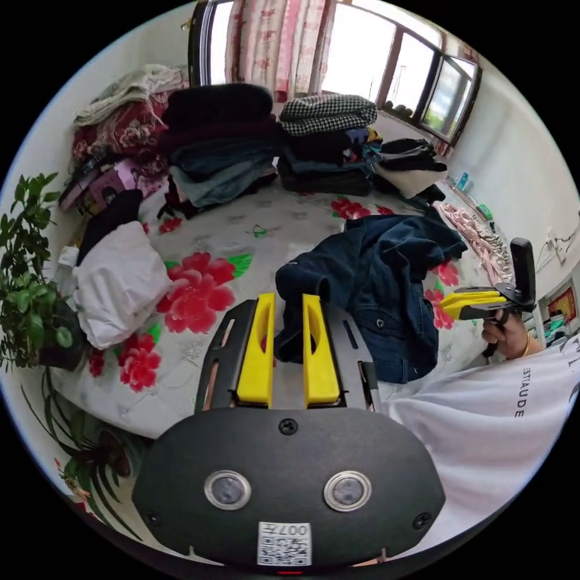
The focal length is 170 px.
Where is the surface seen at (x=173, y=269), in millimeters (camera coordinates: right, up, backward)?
(-304, 64, -375)

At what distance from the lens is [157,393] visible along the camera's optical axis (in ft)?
0.80

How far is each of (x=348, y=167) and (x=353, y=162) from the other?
0.077 ft

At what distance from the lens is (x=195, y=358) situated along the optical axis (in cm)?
29.1

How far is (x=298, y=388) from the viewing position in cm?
28.6

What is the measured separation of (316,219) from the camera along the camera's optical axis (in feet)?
1.64

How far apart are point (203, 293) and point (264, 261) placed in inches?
6.34

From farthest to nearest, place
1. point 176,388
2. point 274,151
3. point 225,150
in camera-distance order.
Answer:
point 274,151 > point 225,150 > point 176,388

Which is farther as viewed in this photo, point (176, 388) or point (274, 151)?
point (274, 151)

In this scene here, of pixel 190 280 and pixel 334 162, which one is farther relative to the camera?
pixel 334 162

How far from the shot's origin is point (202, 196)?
0.43 metres

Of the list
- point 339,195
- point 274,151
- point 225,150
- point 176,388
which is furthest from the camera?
point 339,195

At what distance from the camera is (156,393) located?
9.59 inches

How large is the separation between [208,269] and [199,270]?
0.02 meters

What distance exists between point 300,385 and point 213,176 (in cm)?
59.7

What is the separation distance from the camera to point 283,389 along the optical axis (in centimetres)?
28.3

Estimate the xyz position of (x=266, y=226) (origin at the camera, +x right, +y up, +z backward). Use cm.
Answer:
(-7.3, 19.4, -46.3)

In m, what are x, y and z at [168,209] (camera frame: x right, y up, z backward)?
(-0.439, 0.302, -0.467)

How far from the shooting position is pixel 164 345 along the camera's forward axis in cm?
29.4

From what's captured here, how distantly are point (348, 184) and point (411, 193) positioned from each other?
299 millimetres

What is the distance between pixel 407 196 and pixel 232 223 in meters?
0.74

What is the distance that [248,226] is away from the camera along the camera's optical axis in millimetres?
458

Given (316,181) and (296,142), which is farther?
(316,181)
